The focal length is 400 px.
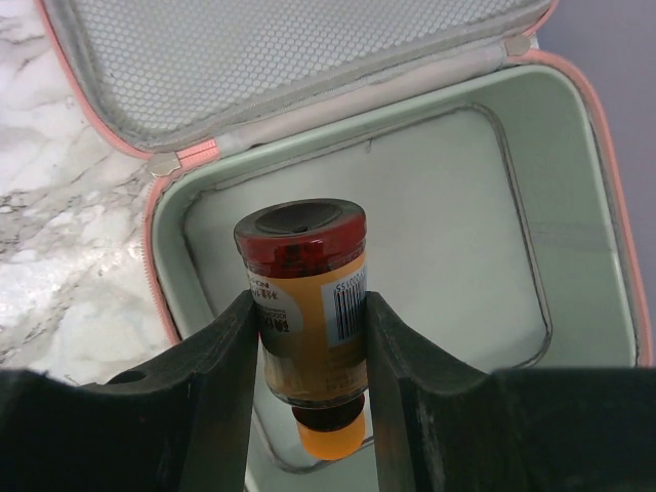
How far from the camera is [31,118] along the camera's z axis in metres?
0.232

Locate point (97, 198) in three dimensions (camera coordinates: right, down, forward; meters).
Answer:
(-0.142, -0.030, 0.243)

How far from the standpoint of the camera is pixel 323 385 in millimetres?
133

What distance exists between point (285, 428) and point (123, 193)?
0.194 m

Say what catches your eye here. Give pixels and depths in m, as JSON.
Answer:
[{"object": "orange bottle", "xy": [302, 267], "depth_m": 0.117}]

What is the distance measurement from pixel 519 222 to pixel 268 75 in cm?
22.9

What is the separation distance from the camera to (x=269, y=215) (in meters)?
0.141

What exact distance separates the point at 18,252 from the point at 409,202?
0.252 m

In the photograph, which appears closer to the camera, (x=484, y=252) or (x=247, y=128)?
(x=247, y=128)

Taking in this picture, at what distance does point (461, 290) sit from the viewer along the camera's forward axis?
31.2 cm

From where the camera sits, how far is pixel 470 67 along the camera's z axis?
0.208m

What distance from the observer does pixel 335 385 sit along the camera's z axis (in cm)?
13.4

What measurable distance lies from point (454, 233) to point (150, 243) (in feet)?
0.703

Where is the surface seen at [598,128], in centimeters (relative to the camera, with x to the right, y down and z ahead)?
(15.3, -6.9, 22.8)

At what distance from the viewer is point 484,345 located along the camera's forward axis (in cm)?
32.2

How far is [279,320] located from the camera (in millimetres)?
126

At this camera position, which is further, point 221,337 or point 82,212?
point 82,212

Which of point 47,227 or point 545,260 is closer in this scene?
point 47,227
